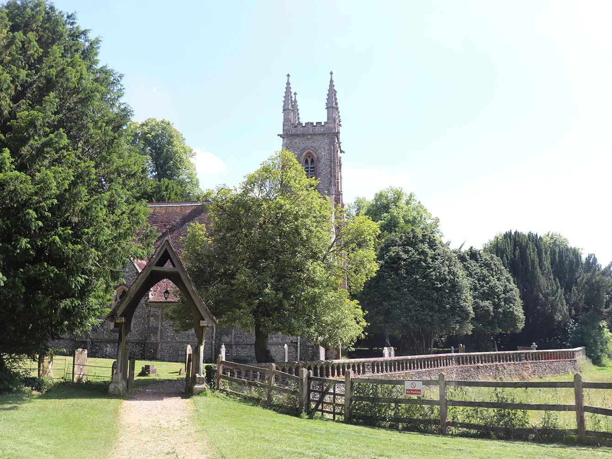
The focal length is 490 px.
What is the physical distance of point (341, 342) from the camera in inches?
800

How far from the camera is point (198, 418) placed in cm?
1159

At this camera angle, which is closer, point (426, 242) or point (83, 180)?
point (83, 180)

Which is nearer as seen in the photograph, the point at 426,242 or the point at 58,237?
the point at 58,237

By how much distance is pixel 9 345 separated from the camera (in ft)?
44.5

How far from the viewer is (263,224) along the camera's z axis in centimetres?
1962

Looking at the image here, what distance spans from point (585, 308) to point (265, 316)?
43374mm

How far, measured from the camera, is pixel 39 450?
8.37 metres

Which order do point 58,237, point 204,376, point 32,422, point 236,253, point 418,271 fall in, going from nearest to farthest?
point 32,422 → point 58,237 → point 204,376 → point 236,253 → point 418,271

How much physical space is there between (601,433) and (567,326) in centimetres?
4329

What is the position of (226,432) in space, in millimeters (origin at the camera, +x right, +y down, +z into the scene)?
(-1637, 4191, 10206)

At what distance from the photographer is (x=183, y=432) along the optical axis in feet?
34.0

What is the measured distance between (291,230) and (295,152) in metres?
24.6

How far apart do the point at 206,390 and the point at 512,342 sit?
42895mm

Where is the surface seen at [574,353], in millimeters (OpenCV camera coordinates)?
(22100, 10217, 40256)

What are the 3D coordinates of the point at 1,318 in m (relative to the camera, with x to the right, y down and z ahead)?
(-8.09, 2.36, 13.24)

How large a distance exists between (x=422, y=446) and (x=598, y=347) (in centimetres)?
4459

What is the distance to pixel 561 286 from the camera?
53.3 m

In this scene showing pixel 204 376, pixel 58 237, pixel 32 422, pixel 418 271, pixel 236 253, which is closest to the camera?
pixel 32 422

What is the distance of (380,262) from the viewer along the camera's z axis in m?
34.5

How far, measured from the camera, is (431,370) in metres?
27.6

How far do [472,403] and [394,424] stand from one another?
2201mm

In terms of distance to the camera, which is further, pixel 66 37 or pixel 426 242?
pixel 426 242
